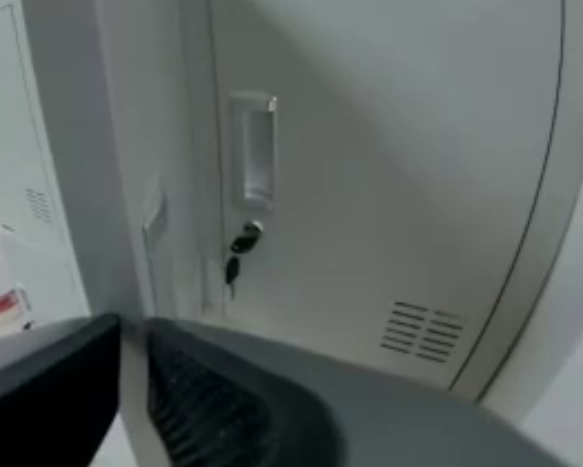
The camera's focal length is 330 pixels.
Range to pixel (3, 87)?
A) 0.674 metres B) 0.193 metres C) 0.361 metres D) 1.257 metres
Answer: C) 0.361 metres
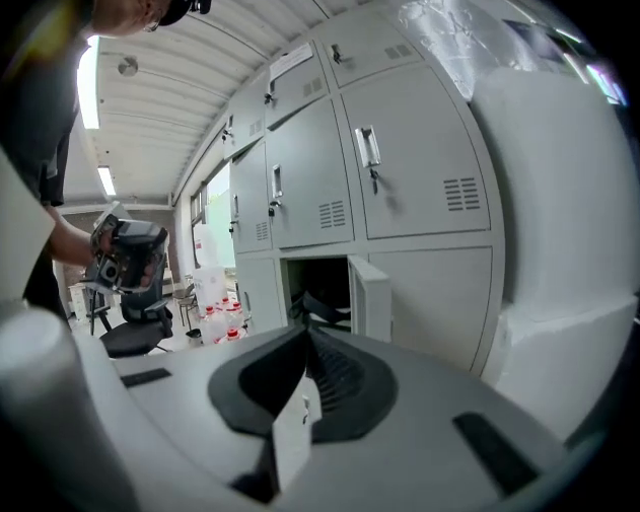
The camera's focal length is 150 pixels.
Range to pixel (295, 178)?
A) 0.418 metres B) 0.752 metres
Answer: A) 0.418 metres
